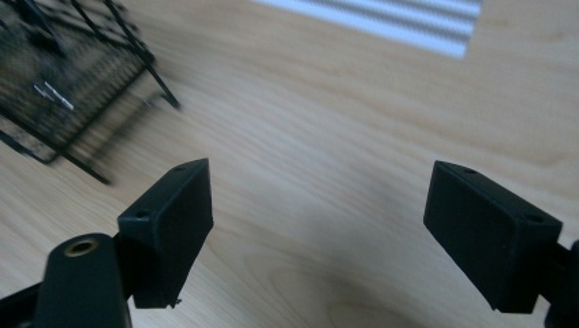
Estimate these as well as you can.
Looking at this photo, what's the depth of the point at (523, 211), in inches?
2.6 in

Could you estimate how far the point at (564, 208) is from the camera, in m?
0.144 m

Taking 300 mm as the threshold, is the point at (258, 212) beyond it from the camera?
no

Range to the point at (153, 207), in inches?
2.7 in

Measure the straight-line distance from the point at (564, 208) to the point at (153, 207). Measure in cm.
18.3 cm

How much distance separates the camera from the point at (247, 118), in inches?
7.4 in

